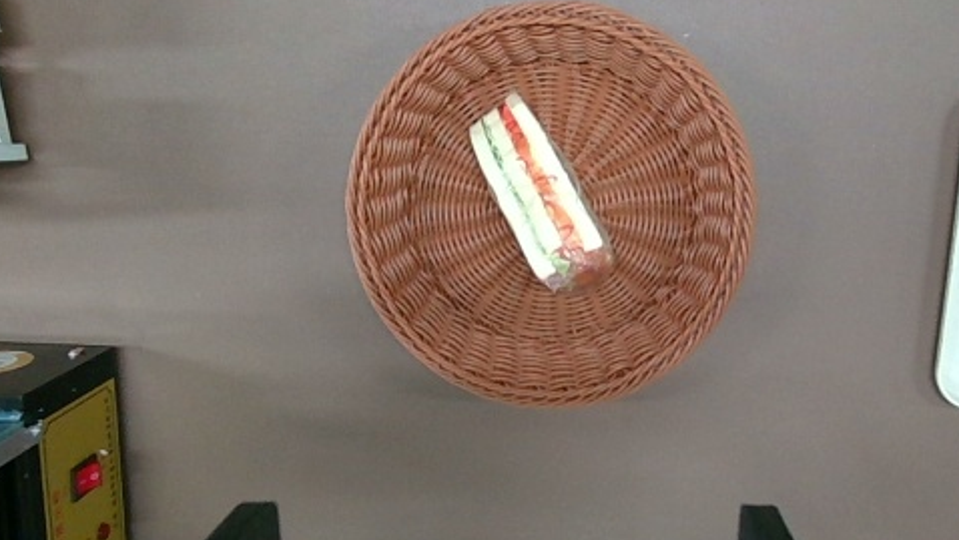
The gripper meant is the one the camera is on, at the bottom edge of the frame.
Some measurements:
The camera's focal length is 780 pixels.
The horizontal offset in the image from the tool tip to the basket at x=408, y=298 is 4.3 inches left.
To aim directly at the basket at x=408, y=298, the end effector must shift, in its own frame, down.
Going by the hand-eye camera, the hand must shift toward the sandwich up.
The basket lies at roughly 23.1 inches from the camera.
